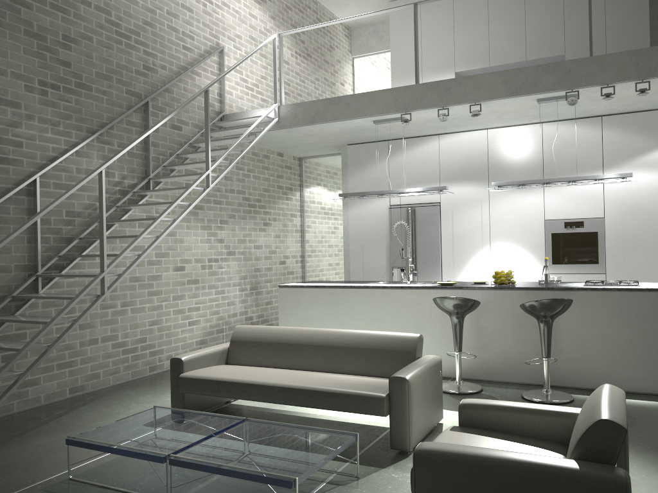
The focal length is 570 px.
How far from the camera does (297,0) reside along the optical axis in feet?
32.3

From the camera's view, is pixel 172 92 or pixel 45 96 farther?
pixel 172 92

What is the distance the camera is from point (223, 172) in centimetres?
640

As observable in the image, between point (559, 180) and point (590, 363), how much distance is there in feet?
6.47

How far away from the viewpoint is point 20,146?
17.1ft

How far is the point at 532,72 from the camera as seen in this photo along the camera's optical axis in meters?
6.04

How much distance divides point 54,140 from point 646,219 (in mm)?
6661

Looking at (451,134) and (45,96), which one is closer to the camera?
(45,96)

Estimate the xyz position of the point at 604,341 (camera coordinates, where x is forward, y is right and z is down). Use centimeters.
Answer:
(537, 260, 90)

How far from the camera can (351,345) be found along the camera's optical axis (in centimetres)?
469

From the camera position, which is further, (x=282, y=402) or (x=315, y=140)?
(x=315, y=140)

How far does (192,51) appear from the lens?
736 cm

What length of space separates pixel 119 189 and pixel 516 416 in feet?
15.9

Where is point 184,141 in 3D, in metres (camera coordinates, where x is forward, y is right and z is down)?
(7.18, -1.82, -1.32)

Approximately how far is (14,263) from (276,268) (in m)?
4.41

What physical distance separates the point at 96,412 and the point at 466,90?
500cm

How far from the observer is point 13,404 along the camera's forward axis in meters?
5.08

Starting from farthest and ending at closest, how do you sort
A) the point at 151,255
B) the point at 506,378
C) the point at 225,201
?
the point at 225,201 → the point at 151,255 → the point at 506,378

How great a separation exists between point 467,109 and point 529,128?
1313mm

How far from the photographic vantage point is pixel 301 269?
9.76 metres

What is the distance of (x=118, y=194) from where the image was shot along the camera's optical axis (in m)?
6.21

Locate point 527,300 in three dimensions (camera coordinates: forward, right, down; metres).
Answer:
(5.69, 1.98, 0.54)

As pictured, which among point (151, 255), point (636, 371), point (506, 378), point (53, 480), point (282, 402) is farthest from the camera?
point (151, 255)
